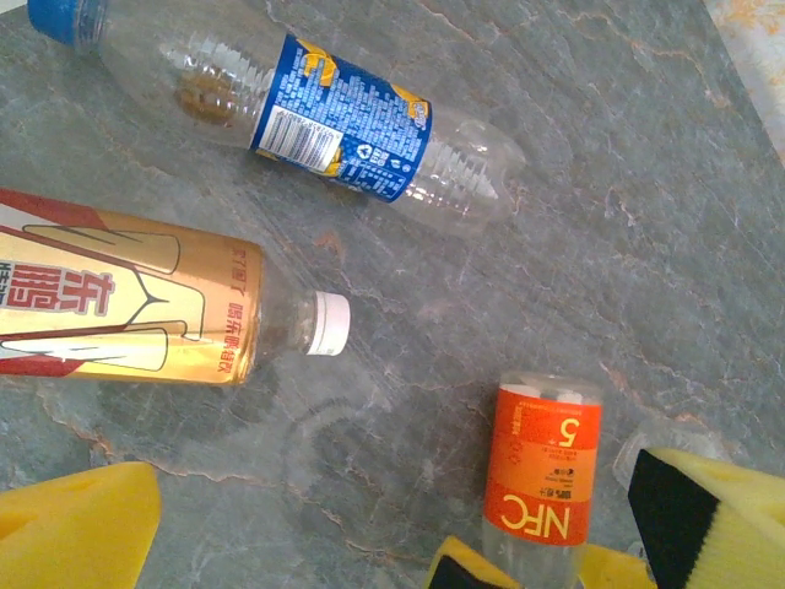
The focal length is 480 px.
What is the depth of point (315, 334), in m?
0.219
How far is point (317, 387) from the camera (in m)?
0.264
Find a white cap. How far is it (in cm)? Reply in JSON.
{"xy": [334, 313], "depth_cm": 22.2}
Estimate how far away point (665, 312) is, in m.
0.384
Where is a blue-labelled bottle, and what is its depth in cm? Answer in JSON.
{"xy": [214, 68], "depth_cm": 20.6}
